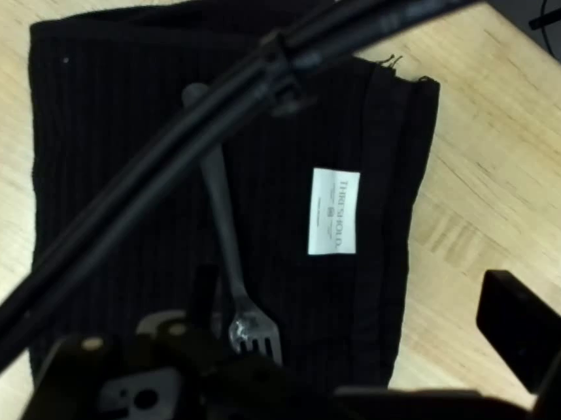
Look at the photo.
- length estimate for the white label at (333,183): 4 cm
